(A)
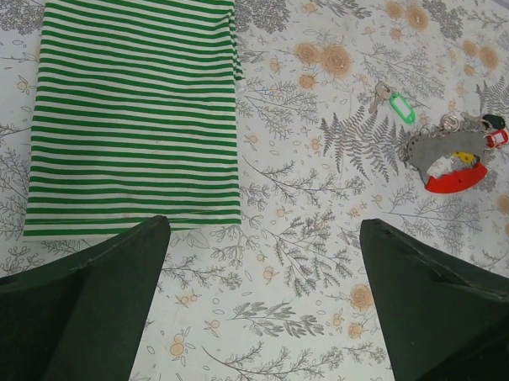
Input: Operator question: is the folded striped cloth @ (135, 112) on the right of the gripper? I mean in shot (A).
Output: No
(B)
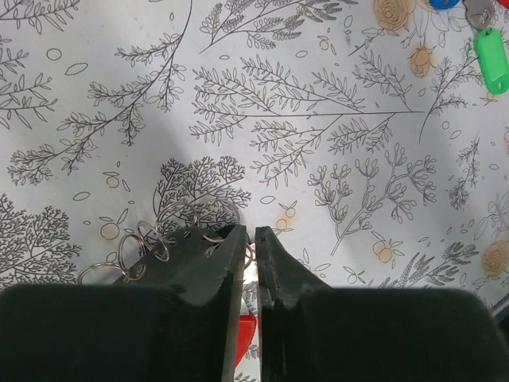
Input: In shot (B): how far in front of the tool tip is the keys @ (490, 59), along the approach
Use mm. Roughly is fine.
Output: 138 mm
